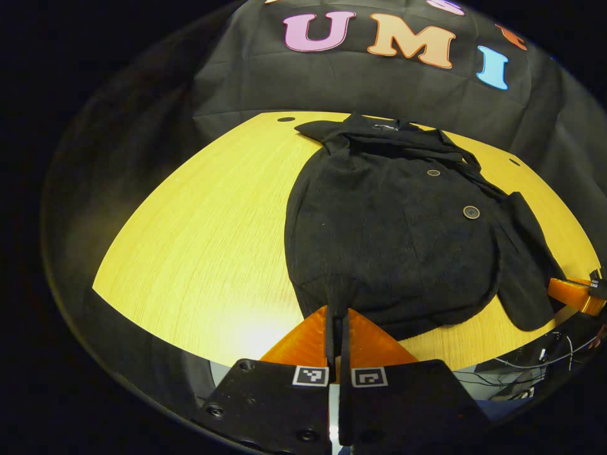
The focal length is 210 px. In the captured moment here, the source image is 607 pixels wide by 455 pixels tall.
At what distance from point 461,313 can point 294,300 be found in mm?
130

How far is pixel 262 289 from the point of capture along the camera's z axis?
0.148 meters

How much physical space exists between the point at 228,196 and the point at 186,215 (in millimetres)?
59

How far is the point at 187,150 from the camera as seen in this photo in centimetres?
76.0

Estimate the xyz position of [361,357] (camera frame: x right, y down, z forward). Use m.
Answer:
(0.024, 0.071, 0.074)

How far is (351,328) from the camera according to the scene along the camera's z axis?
0.332ft

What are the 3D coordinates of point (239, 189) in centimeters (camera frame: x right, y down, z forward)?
(-8.3, -5.5, 24.4)

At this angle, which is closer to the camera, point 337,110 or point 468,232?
point 468,232

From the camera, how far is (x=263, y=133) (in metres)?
0.409

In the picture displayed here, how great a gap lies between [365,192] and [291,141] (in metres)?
0.224

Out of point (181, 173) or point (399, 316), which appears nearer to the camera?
point (399, 316)

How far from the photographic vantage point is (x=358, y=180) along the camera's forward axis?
22.2 cm

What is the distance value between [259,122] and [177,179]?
0.331 m

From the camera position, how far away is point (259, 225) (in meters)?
0.197

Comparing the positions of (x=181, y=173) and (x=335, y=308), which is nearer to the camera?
(x=335, y=308)

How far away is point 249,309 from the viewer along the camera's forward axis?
13.6cm

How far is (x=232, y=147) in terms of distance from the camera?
35.5 cm
